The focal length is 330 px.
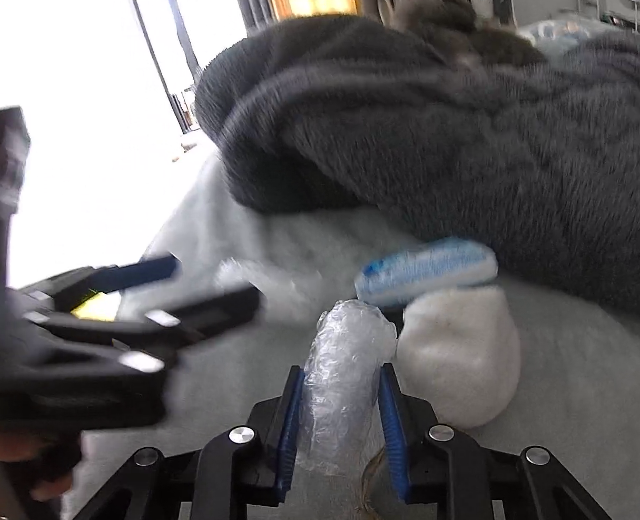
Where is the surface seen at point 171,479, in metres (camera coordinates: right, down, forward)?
(-0.038, 0.052, 0.059)

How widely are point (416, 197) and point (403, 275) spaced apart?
5.9cm

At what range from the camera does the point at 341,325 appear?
0.117 meters

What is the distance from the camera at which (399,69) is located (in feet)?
0.782

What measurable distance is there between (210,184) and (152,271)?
0.207m

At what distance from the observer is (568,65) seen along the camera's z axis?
0.186 m

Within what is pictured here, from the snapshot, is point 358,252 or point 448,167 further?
point 358,252

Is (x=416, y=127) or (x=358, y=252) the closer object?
(x=416, y=127)

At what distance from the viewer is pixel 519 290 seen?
17.6cm

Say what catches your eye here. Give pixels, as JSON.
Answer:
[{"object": "crumpled clear plastic wrap", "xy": [342, 371]}]

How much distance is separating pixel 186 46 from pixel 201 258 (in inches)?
86.40

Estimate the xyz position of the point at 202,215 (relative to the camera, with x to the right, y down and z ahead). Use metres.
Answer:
(-0.122, -0.048, 0.317)

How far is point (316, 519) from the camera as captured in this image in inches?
4.05

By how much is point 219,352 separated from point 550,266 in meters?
0.204

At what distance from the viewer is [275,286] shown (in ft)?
0.585

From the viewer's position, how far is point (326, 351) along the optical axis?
0.366 feet

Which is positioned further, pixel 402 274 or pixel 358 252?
pixel 358 252

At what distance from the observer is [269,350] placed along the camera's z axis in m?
0.178
